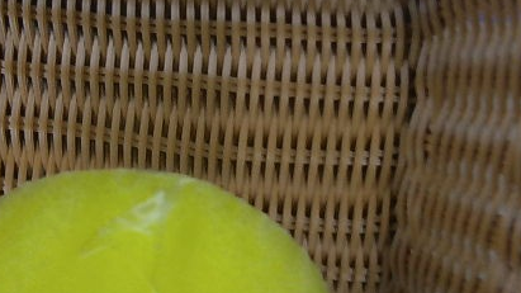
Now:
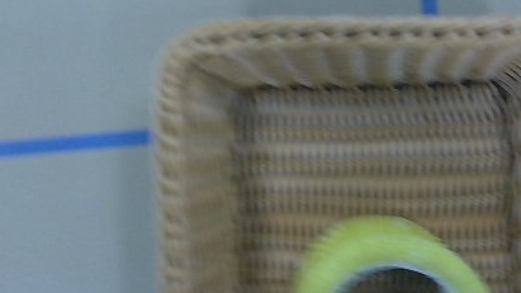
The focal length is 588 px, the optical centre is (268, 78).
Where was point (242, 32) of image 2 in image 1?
out of view
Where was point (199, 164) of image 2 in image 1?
out of view
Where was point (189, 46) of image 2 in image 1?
out of view
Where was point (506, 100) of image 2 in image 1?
out of view
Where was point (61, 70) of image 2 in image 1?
out of view
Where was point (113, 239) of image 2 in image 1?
out of view
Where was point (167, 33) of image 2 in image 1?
out of view
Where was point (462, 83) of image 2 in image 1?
out of view
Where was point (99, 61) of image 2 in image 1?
out of view
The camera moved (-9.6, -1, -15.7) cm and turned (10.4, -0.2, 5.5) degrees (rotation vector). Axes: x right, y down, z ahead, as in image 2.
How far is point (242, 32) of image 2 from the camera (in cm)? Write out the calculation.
Match in image 1: out of view, so can't triangulate
Depth: about 31.5 cm
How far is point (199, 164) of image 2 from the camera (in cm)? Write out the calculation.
Match in image 1: out of view, so can't triangulate
Depth: about 33.5 cm
